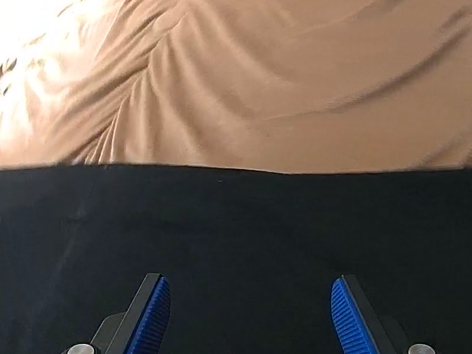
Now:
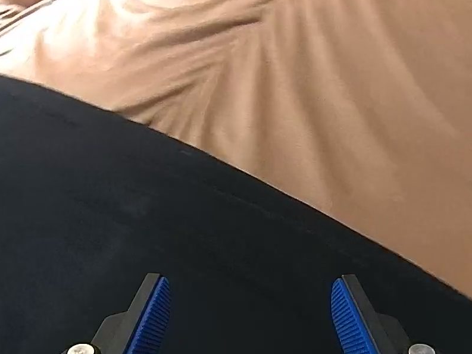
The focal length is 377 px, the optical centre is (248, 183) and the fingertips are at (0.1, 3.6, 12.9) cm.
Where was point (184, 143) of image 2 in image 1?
[105, 163]
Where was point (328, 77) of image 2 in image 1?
[197, 87]
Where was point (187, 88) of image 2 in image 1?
[103, 131]
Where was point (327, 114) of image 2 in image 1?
[199, 111]
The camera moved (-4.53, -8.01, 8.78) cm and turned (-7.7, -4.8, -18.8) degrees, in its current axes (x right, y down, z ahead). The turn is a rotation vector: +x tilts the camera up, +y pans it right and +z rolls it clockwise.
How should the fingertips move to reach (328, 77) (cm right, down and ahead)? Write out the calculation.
Same point in image 1: (197, 87)
Lens distortion: too large to triangulate
Depth by eye ≈ 30.8 cm
Right of the camera ≈ 6.8 cm
Down from the camera ≈ -9.1 cm
Offset = (right, down, depth) - fingertips = (6.8, -9.1, 30.8) - (0.1, 3.6, 12.9) = (6.7, -12.7, 17.9) cm
Between the fingers? no
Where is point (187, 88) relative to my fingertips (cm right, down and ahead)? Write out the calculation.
Same point in image 1: (103, 131)
Lens distortion: too large to triangulate
Depth by eye ≈ 34.2 cm
Right of the camera ≈ -5.7 cm
Down from the camera ≈ -8.8 cm
Offset = (right, down, depth) - fingertips = (-5.7, -8.8, 34.2) - (0.1, 3.6, 12.9) = (-5.8, -12.4, 21.3) cm
Between the fingers? no
